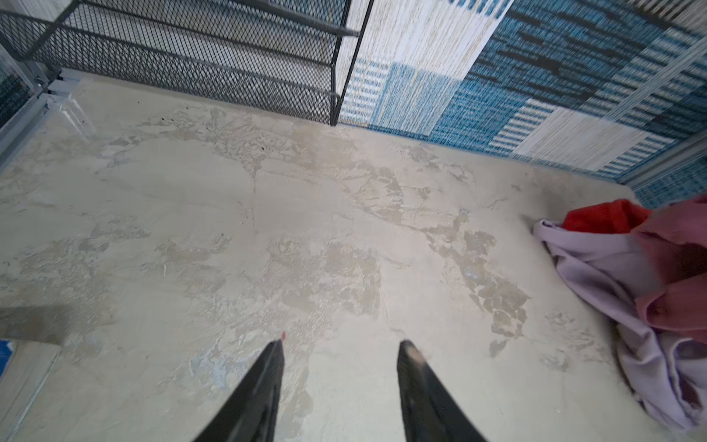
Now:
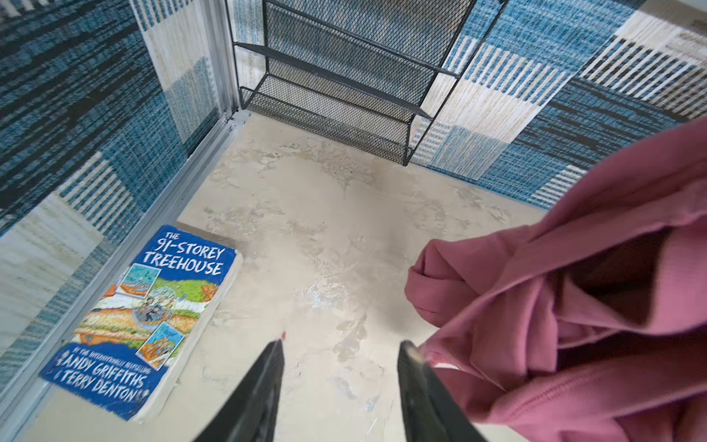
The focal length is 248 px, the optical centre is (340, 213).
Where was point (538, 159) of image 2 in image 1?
[495, 97]
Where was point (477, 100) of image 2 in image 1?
[418, 19]
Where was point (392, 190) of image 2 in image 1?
[325, 165]
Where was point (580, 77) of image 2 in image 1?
out of view
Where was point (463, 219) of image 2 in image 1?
[422, 187]
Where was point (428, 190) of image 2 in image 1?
[373, 157]
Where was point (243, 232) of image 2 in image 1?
[63, 287]
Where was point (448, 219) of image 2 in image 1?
[404, 191]
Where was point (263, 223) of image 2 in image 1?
[106, 259]
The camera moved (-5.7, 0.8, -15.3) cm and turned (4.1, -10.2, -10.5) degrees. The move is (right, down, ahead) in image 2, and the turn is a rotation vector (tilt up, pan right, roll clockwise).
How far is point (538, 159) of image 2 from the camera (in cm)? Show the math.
Same point in image 1: (495, 97)
Lens distortion: small
Corrected for the turn = (495, 97) rotated by (-4.1, 10.2, 10.5) degrees = (579, 140)
Parallax in x = 579 - 538 = 41 px
Pixels from centre = 579 - 340 = 239 px
Depth = (focal length × move right - pixels from centre × move ahead) / parallax = (248 × (-5.7) - 239 × (-15.3)) / 41 = (-1413.6 - (-3656.7)) / 41 = 2243.1 / 41 = 54.7 cm
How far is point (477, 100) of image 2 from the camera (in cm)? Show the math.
Same point in image 1: (418, 19)
Lens distortion: small, but non-square pixels can throw off triangulation
Estimated depth ≈ 49.1 cm
